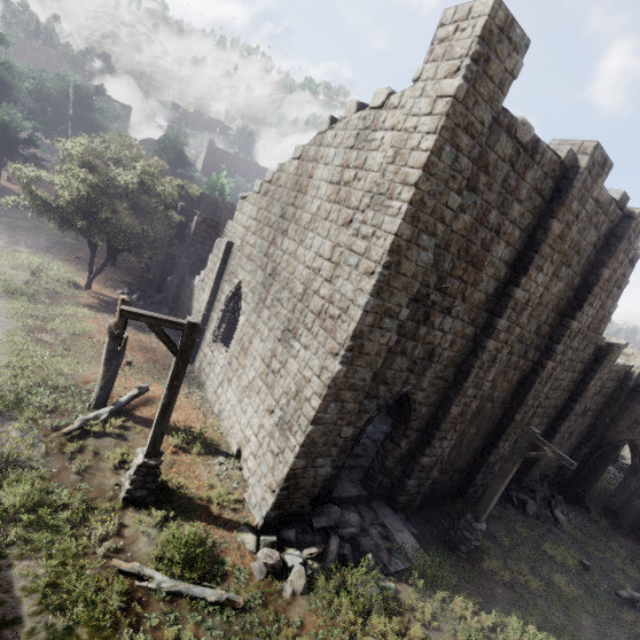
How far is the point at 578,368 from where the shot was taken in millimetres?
15677

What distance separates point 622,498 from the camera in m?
19.6

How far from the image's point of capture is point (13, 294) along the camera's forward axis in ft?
54.9

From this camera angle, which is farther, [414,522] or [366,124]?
[414,522]

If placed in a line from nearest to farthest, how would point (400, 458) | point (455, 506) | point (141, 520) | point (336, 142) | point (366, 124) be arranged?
point (141, 520), point (366, 124), point (336, 142), point (400, 458), point (455, 506)

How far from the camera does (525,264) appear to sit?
10186 millimetres

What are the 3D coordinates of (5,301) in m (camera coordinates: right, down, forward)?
(-12.68, -0.72, 15.39)

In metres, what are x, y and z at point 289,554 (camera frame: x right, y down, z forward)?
(-0.72, 5.63, 8.57)

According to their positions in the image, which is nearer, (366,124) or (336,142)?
(366,124)

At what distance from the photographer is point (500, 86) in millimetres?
7275

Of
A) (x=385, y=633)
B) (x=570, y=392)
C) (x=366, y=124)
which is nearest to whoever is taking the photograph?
(x=385, y=633)

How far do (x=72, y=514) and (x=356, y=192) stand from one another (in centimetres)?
986

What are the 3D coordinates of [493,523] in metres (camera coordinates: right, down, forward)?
(7.07, 8.27, 14.24)

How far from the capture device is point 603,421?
19231mm

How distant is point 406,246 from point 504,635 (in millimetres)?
9758

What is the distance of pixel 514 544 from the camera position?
13.3 metres

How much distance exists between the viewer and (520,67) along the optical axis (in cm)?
727

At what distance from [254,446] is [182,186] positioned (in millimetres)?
23146

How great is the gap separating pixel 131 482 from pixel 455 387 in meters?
9.21

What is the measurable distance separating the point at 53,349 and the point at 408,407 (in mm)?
13144

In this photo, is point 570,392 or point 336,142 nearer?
point 336,142

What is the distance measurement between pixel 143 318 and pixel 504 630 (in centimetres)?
1174

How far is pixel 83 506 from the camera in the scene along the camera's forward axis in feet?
27.2
